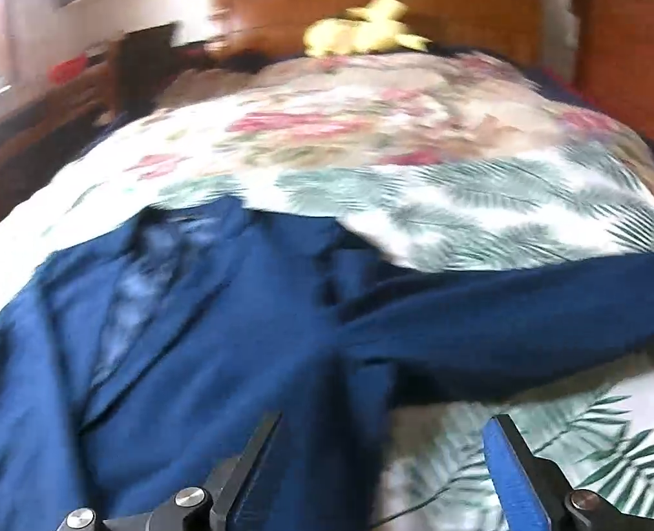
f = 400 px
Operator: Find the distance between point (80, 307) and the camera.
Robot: 36.7 cm
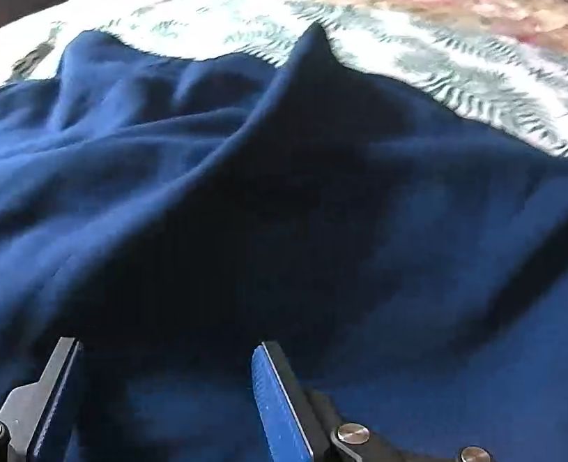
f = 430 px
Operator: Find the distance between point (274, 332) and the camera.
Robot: 13.9 cm
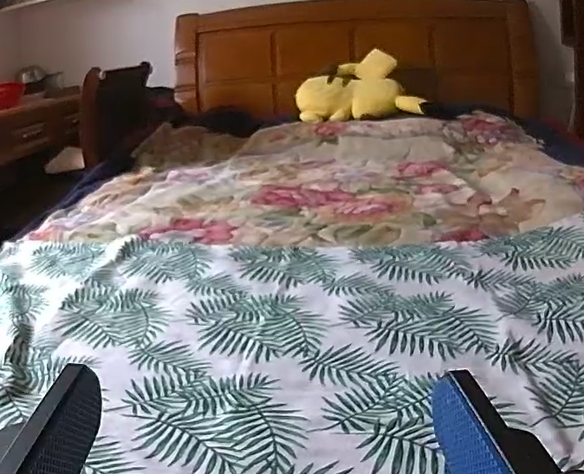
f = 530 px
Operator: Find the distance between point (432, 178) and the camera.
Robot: 129.7 cm
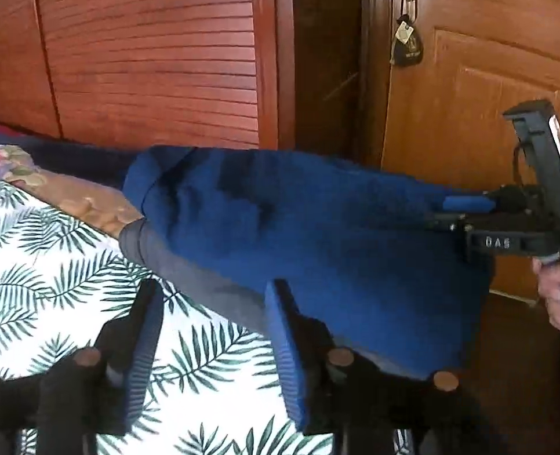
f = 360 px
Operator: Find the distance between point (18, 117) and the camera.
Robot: 93.9 cm
